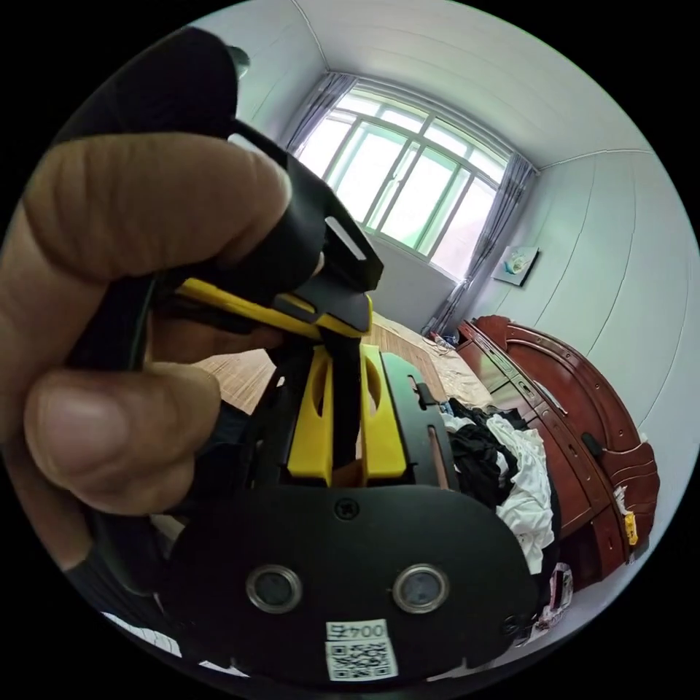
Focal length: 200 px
Question: I want to know how far pixel column 378, row 172 is from the camera. Roughly is fine.
Answer: 1.8 m

Question: Can you tell how far pixel column 361, row 214 is from the camera? Roughly is fine.
Answer: 2.1 m

Question: the depth at pixel column 455, row 256? Roughly is fine.
Answer: 2.1 m

Question: depth of pixel column 426, row 309
Roughly is fine.
Answer: 2.4 m

Question: How far does pixel column 485, row 283 lie from the point of view of this shot? Roughly is fine.
Answer: 2.1 m

Question: Kindly provide the distance between pixel column 485, row 283 and pixel column 405, row 208. Roughly is fine.
Answer: 1.3 m

